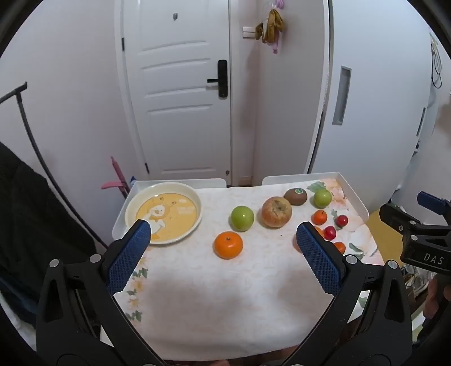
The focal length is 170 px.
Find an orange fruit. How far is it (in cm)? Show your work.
Pixel: (227, 245)
Opposite edges: (213, 245), (243, 245)
Span in the image = 243 − 213 = 30 px
Physical span ≈ 5.7 cm
Distance from the camera = focal length × physical span / span in the image = 170 × 5.7 / 30 = 32.3 cm
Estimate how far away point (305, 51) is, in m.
0.42
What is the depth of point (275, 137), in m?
0.87
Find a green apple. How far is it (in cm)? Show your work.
Pixel: (241, 216)
Opposite edges: (242, 205), (242, 231)
Span in the image = 231 − 205 = 26 px
Physical span ≈ 5.7 cm
Distance from the camera = focal length × physical span / span in the image = 170 × 5.7 / 26 = 37.3 cm
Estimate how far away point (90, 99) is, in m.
0.70
